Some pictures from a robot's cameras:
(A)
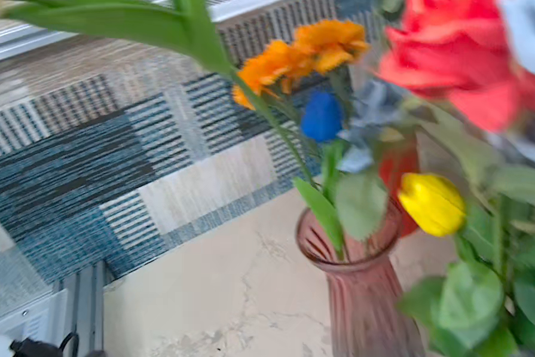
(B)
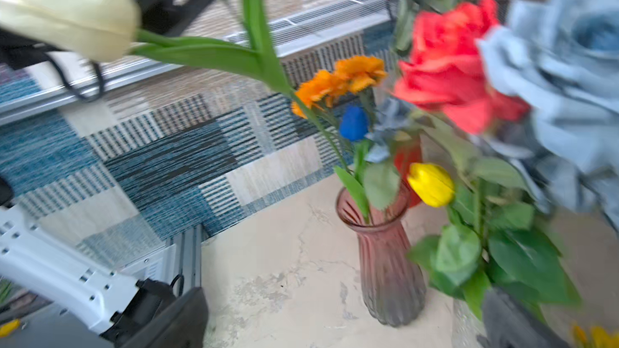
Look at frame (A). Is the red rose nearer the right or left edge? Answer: Right
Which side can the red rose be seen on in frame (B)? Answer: Right
